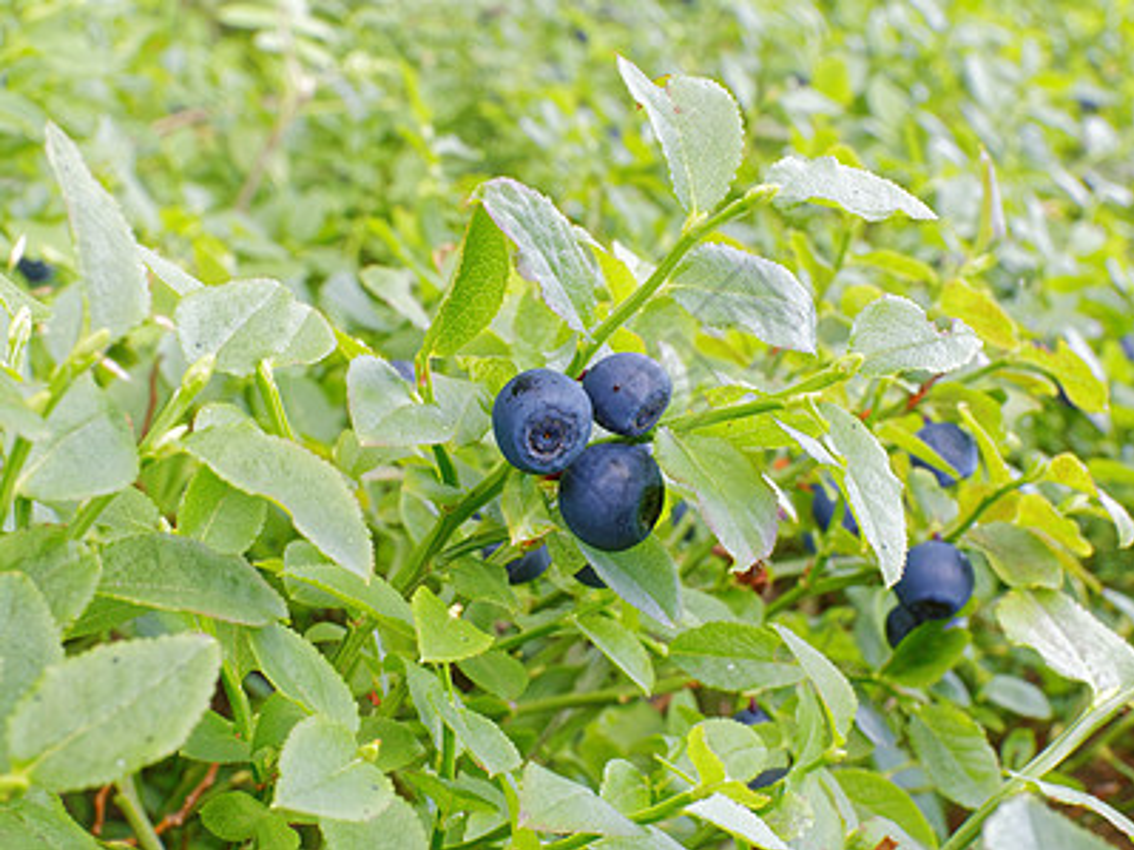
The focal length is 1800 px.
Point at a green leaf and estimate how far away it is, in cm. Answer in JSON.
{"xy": [100, 243], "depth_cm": 12.1}
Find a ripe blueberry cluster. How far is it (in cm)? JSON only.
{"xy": [592, 470], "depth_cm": 13.6}
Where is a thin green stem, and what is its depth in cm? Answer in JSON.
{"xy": [669, 268], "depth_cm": 13.7}
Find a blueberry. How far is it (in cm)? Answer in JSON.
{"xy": [612, 496], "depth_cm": 13.5}
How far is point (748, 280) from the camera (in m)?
0.140
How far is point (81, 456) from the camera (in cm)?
11.9
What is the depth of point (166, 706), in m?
0.112
